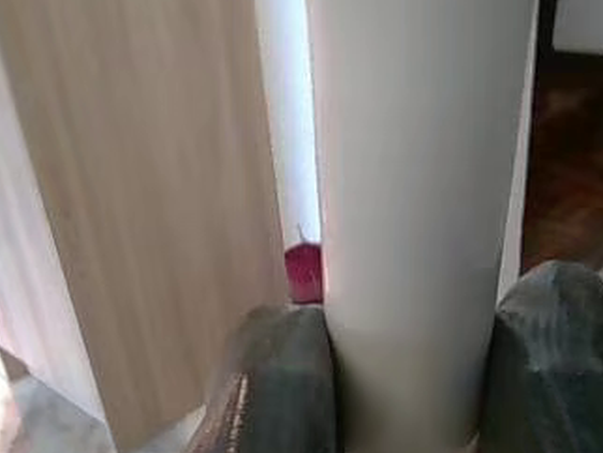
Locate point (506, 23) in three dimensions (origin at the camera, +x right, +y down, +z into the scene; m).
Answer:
(0.019, -0.018, 0.070)

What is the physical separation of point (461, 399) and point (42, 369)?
139.9 centimetres

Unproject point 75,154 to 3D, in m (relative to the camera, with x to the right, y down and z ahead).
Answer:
(-0.314, -0.098, 1.102)

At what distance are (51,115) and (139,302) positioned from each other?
13.05 inches

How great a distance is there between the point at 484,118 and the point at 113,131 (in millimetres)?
1106

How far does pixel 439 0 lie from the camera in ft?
0.219

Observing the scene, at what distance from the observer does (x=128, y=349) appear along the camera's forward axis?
1244mm

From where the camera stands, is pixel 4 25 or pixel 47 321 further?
pixel 47 321

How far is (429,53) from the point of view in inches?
2.72

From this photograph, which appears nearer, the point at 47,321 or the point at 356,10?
the point at 356,10

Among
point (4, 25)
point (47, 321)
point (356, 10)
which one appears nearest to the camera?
point (356, 10)

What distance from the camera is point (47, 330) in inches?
50.07

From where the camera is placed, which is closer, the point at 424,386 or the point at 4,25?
the point at 424,386

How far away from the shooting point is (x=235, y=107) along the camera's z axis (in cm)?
128.7

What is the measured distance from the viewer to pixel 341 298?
0.281 ft

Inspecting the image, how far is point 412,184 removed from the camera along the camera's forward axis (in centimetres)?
7.5

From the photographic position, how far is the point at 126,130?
1.149 metres

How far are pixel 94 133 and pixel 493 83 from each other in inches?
42.97

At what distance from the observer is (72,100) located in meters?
1.079

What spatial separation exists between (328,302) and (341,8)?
0.034 m

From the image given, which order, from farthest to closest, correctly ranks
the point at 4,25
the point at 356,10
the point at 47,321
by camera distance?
the point at 47,321
the point at 4,25
the point at 356,10

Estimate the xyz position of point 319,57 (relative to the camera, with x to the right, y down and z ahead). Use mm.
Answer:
(2, -16, 75)

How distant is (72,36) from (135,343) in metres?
0.483
